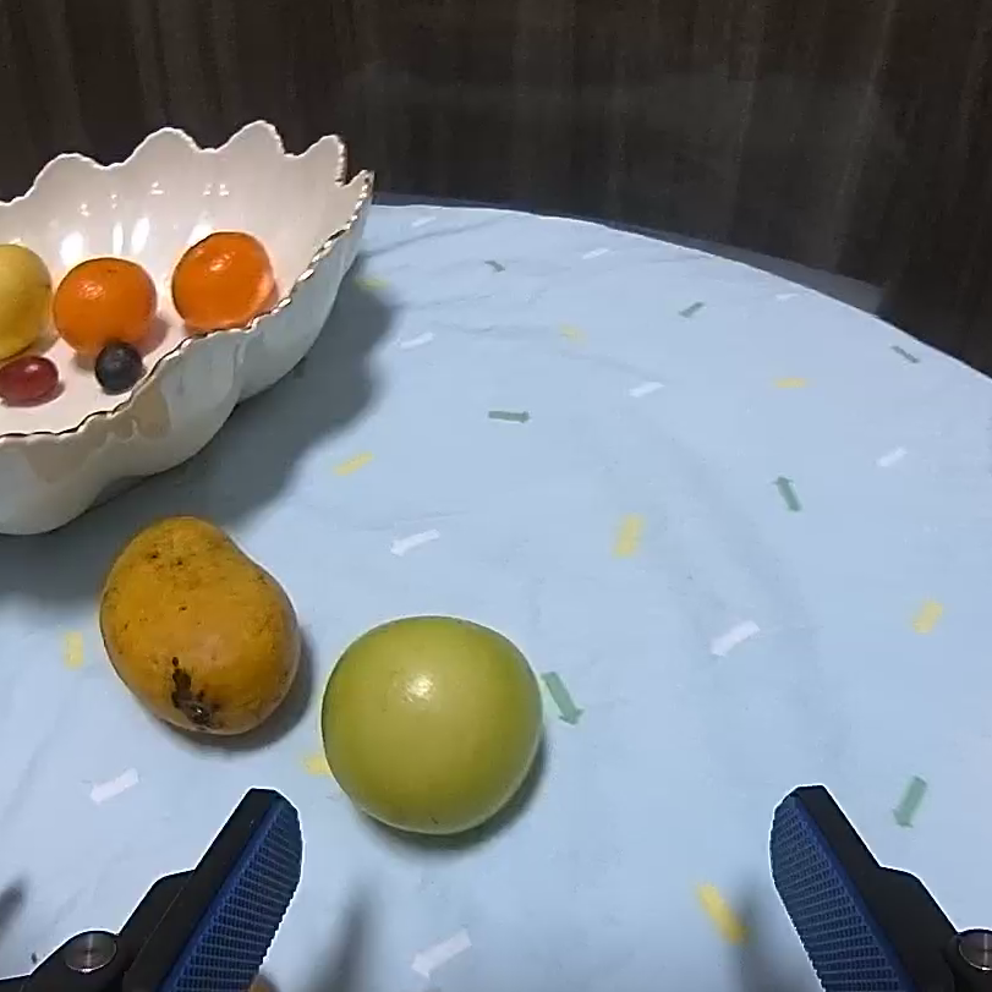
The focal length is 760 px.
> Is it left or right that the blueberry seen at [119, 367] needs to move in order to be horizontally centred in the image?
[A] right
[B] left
[A] right
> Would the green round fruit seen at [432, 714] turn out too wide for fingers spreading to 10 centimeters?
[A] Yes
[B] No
[B] No
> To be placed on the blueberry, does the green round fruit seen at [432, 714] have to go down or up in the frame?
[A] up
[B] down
[A] up
